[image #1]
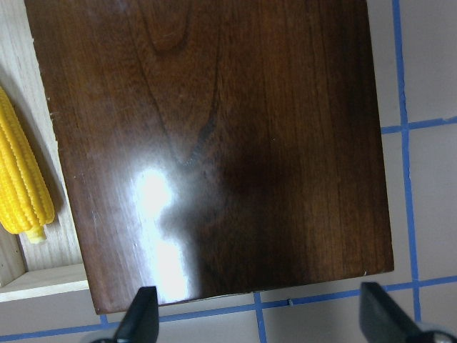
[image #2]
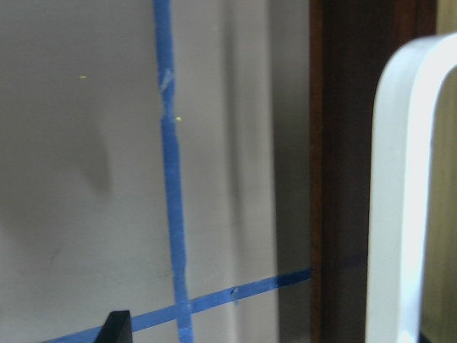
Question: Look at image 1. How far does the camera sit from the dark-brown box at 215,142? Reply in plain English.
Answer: I'd estimate 26.7cm.

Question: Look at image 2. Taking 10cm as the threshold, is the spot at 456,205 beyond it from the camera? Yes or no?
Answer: Yes

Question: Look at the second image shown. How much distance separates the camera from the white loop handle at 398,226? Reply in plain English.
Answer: Looks like 14.6cm.

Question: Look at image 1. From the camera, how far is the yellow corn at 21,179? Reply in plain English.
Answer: That's 42.3cm.

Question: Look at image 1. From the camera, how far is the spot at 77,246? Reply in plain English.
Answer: Roughly 50.5cm from the viewpoint.

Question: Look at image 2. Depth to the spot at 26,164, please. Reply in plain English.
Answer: About 19.7cm from the camera.

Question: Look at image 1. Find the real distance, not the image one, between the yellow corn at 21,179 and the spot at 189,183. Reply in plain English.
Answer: Approximately 27.8cm.

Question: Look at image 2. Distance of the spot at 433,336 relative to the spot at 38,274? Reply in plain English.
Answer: Straight line: 20.5cm.

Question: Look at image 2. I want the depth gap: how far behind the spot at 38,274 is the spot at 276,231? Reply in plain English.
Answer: Roughly 6.7cm.

